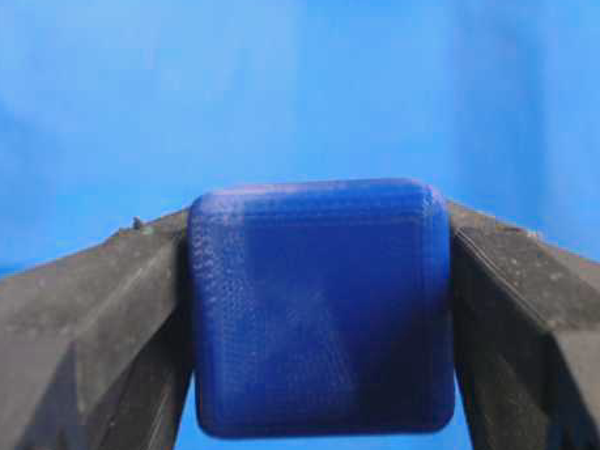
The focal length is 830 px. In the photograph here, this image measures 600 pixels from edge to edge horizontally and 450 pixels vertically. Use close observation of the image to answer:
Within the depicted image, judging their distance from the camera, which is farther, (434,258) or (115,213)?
(115,213)

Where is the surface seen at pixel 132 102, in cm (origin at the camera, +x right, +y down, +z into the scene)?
(-10.2, -7.5, 50.7)

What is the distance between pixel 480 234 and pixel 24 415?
0.08 m

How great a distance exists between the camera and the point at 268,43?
1.757 feet

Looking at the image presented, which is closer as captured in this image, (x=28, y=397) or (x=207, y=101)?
(x=28, y=397)

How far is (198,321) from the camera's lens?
0.446 feet

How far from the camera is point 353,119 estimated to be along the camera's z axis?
503mm

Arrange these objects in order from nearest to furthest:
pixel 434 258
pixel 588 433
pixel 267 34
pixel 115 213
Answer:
pixel 588 433
pixel 434 258
pixel 115 213
pixel 267 34

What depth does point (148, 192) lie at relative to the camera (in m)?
0.47

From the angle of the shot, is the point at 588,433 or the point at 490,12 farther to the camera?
the point at 490,12

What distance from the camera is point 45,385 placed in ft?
0.30

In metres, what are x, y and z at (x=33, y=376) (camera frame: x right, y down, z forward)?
(-0.029, 0.016, 0.091)

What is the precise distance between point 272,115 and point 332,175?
57 mm

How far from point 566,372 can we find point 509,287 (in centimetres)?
2.0

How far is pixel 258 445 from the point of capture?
15.47 inches

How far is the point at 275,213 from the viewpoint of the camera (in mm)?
133

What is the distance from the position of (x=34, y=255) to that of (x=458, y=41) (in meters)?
0.30

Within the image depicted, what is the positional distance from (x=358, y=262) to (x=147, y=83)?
40.7 centimetres

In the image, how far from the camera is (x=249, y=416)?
5.35 inches

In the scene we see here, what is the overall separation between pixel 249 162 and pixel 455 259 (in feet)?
1.15

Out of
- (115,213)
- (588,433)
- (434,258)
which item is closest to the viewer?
(588,433)

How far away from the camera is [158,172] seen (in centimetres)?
47.9

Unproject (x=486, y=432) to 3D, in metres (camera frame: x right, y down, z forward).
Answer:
(0.030, 0.033, 0.133)
